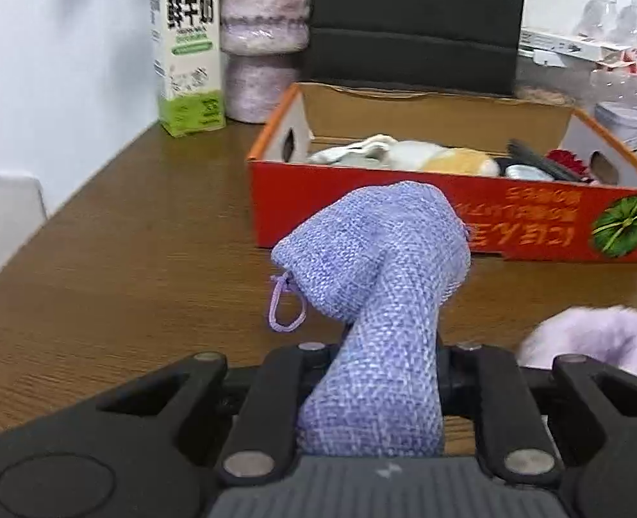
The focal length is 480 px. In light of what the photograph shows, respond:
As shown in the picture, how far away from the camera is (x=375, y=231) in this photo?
5.67 inches

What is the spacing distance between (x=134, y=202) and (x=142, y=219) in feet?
0.117

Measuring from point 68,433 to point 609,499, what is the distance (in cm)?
7.9

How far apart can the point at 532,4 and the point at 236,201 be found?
51.3cm

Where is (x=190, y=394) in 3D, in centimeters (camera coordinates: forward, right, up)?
(8.5, -2.4, -2.5)

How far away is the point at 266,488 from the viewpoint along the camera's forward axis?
5.9 centimetres

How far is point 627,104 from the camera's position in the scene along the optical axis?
564mm

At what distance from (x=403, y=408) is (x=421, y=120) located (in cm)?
48.6

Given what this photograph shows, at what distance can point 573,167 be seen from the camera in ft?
1.408

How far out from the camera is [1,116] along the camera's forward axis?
2.547ft

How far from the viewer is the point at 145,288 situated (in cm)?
32.7

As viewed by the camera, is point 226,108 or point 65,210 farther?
point 226,108

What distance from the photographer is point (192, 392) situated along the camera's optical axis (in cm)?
8.5

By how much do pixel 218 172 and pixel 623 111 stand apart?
52.9cm

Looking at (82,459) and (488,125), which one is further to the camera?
(488,125)

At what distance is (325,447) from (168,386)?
1.33 inches

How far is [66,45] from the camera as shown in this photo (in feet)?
2.255

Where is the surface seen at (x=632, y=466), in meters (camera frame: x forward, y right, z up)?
(0.052, 0.042, -0.031)

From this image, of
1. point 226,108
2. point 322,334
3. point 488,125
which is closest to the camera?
point 322,334

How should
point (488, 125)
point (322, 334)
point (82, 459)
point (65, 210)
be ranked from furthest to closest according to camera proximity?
point (488, 125), point (65, 210), point (322, 334), point (82, 459)

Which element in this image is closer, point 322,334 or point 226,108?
point 322,334

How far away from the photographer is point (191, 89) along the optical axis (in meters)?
0.551

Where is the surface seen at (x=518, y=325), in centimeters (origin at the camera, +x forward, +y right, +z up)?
(29.2, 12.9, -4.6)
